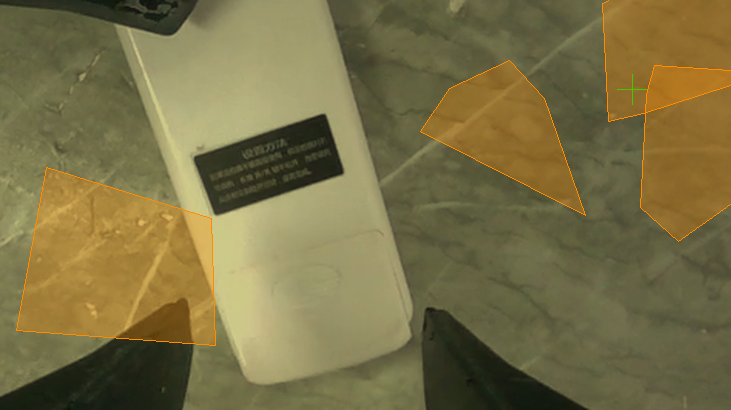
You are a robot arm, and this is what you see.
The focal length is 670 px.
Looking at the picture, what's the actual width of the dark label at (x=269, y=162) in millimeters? 17 millimeters
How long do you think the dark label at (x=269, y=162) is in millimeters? Around 37 millimeters long.
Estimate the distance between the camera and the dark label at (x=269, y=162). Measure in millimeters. About 179 millimeters.
